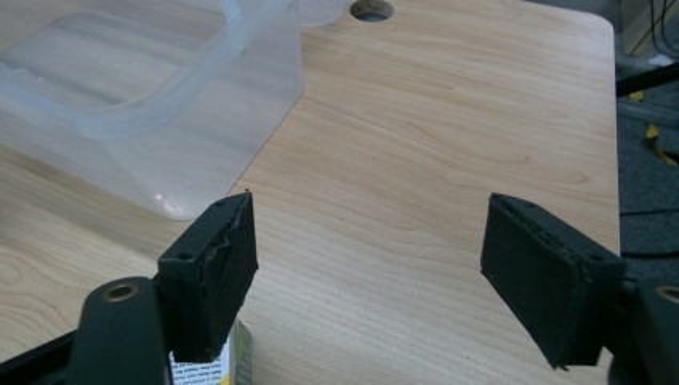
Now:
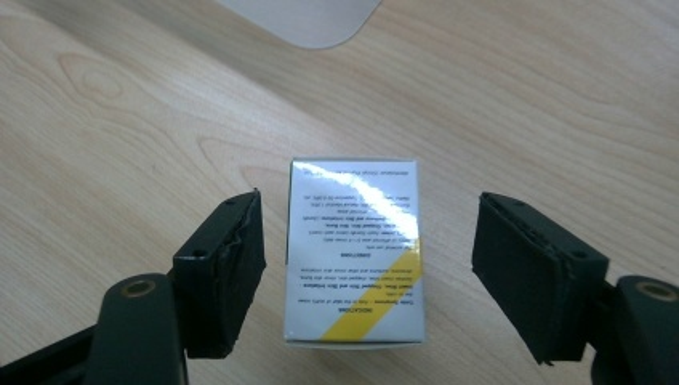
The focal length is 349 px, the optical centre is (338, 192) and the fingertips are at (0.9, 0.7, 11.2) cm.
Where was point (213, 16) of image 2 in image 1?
[108, 203]
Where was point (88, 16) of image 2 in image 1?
[4, 218]
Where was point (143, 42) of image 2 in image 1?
[46, 232]
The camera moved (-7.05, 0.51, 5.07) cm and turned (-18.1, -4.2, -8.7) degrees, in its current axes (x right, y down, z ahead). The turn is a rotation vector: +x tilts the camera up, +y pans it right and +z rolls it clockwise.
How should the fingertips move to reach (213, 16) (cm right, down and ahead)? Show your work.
Match in image 1: (108, 203)
Lens distortion: small
Without the rotation = (108, 203) rotated by (18.1, 4.2, 8.7) degrees = (141, 58)
Disparity in x = 141 - 213 = -72 px
Pixels from centre = 141 - 338 = -197 px
Depth = (focal length · move right - pixels from centre · move ahead) / disparity = (349 · (-7.05) - (-197) · 5.07) / (-72) = (-2460.45 - (-998.79)) / (-72) = -1461.66 / (-72) = 20.3 cm
Right of the camera = (x - centre x) · depth / focal length = (213 - 338) · 20.3 / 349 = -7.3 cm
Down from the camera = (y - centre y) · depth / focal length = (16 - 192) · 20.3 / 349 = -10.2 cm
From the fingertips = (right, down, depth) - fingertips = (-7.3, -10.2, 20.3) - (0.9, 0.7, 11.2) = (-8.2, -10.9, 9.1) cm
If I closed now, would that point be between the fingertips? no
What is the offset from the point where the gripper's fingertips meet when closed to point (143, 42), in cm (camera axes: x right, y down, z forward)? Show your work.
Match in image 1: (46, 232)
Lens distortion: small
Without the rotation = (46, 232) rotated by (18.1, 4.2, 8.7) degrees = (84, 80)
Disparity in x = 84 - 143 = -59 px
Pixels from centre = 84 - 338 = -254 px
Depth = (focal length · move right - pixels from centre · move ahead) / disparity = (349 · (-7.05) - (-254) · 5.07) / (-59) = (-2460.45 - (-1287.78)) / (-59) = -1172.67 / (-59) = 19.9 cm
Right of the camera ≈ -11.3 cm
Down from the camera ≈ -8.6 cm
From the fingertips = (right, down, depth) - fingertips = (-11.3, -8.6, 19.9) - (0.9, 0.7, 11.2) = (-12.2, -9.3, 8.7) cm
If I closed now, would that point be between the fingertips? no
